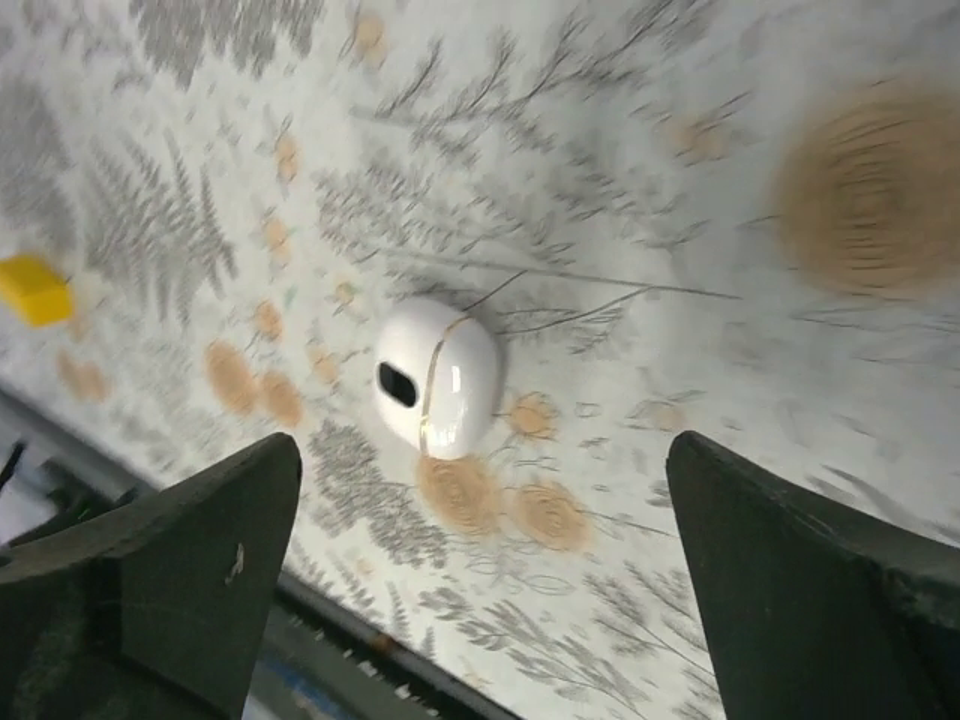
How much jaw opening does the charging case at pixel (437,374) require? [centimetres] No need to be exact. Use a full sentence.
From the image, the width of the charging case at pixel (437,374) is estimated at 4 cm.
depth from camera for the charging case at pixel (437,374)
[centimetres] No need to be exact. Use a full sentence.
The charging case at pixel (437,374) sits 21 cm from the camera.
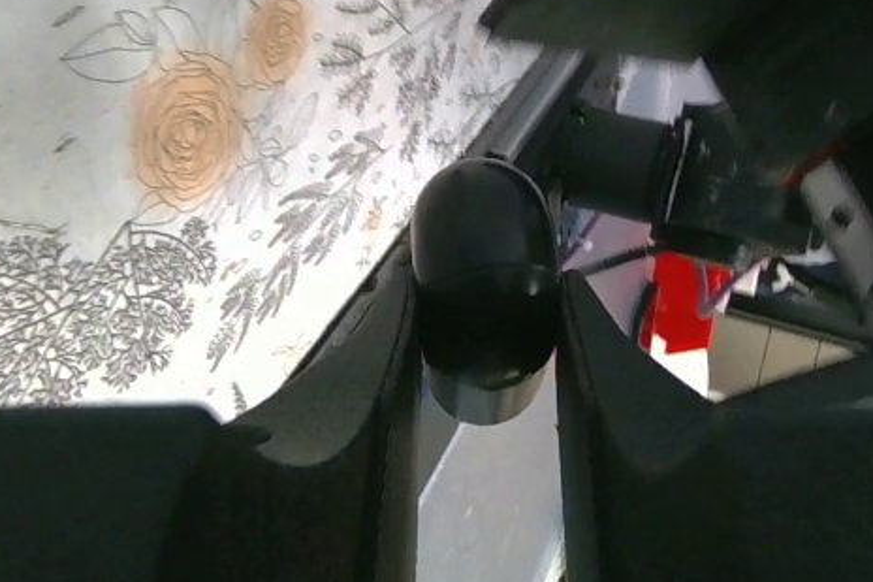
How much jaw opening does the flat black oval pebble at pixel (480,272) require? [centimetres] No need to be exact. Use a full sentence.
From the image, the width of the flat black oval pebble at pixel (480,272) is estimated at 2 cm.
depth from camera for the flat black oval pebble at pixel (480,272)
[centimetres] No need to be exact. Use a full sentence.
The flat black oval pebble at pixel (480,272) sits 12 cm from the camera.
